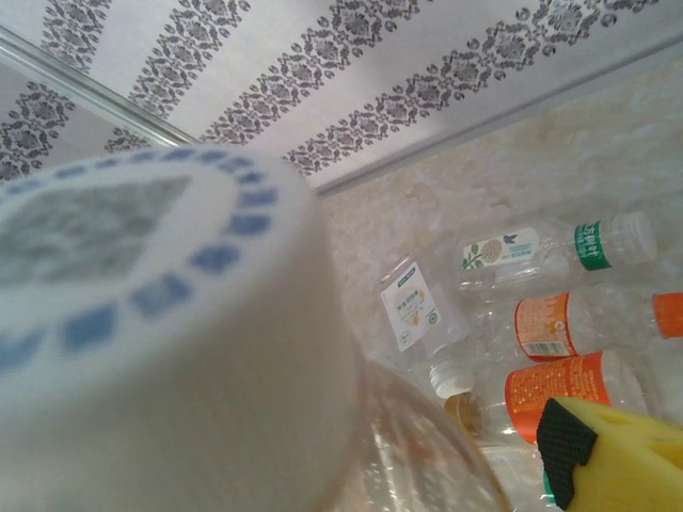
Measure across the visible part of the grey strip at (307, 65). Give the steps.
Actual size ≈ 6.8 cm
Opposite edges: (292, 45), (323, 85)
Size in the image = √((323 − 292)² + (85 − 45)²) = 51 px
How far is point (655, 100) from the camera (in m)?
0.39
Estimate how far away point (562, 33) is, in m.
0.44
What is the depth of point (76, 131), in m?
0.71
